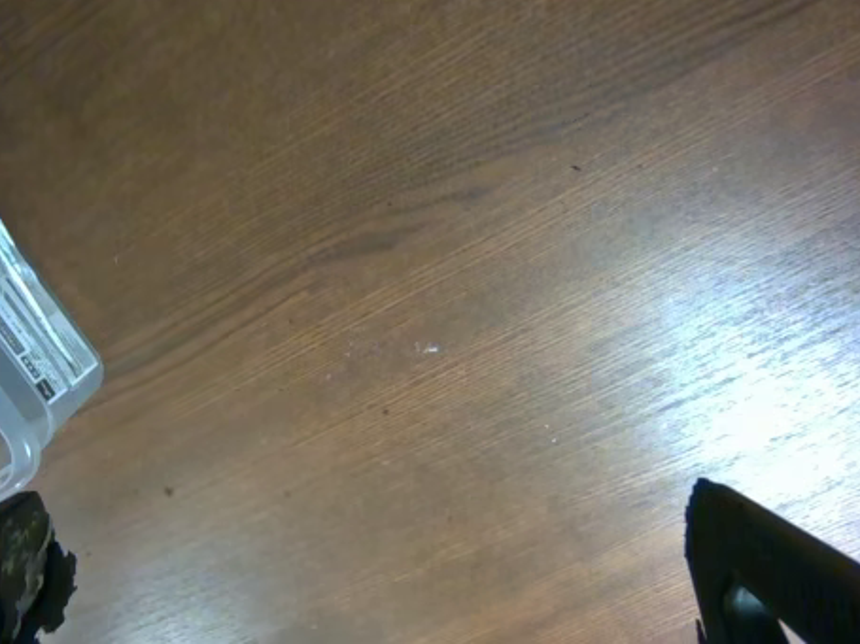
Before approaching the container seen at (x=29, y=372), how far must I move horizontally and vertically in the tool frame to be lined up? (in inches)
5.7 left; 2.9 down

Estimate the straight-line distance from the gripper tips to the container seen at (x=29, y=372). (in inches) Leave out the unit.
9.1

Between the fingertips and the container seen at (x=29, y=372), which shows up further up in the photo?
the container seen at (x=29, y=372)

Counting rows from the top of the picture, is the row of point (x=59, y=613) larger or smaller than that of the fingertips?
larger

